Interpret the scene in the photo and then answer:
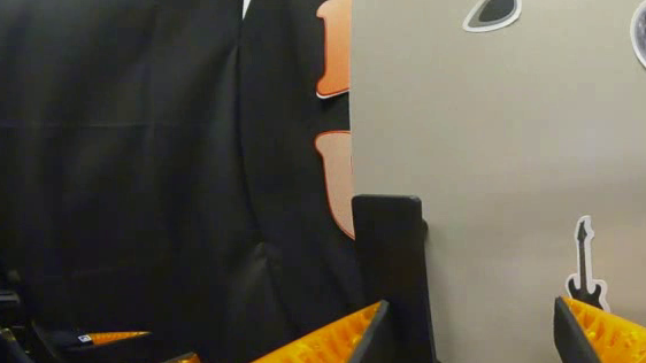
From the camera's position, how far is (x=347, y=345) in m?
0.132

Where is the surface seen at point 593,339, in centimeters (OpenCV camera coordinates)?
(8.7, 6.9, 9.5)

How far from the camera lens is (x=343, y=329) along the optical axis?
0.140m

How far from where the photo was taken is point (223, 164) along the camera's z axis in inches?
35.51

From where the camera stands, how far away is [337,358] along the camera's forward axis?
120 millimetres

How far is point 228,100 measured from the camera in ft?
2.944

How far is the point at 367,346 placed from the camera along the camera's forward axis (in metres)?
0.127

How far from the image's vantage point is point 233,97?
89.3cm

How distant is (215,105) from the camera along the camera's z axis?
35.59 inches

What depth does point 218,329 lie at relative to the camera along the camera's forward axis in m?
0.905
